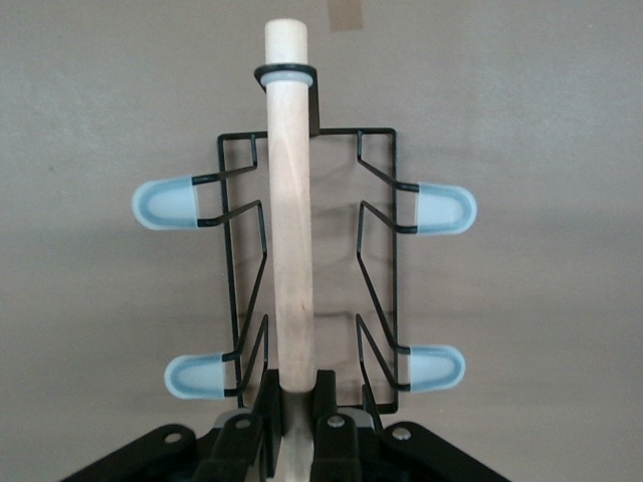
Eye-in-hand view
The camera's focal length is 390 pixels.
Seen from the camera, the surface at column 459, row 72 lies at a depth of 0.28 metres.
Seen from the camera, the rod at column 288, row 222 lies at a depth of 0.13 metres.
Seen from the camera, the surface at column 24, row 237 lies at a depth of 0.31 metres.
